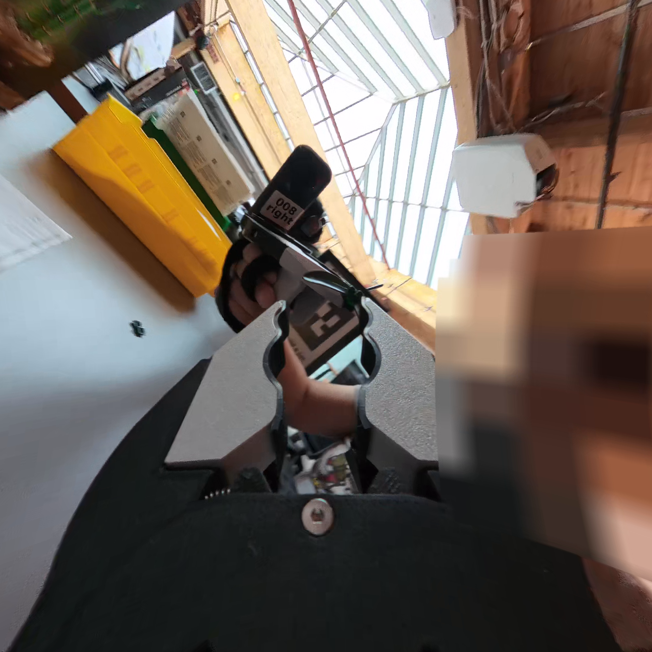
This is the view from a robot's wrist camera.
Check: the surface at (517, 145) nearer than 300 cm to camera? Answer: Yes
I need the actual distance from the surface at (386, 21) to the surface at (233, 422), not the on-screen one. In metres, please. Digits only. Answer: 6.845
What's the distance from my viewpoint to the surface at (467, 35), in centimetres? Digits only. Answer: 192.6
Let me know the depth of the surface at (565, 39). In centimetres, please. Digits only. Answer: 191.2
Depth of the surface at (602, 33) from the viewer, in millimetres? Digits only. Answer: 1752
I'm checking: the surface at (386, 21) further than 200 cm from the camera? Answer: Yes
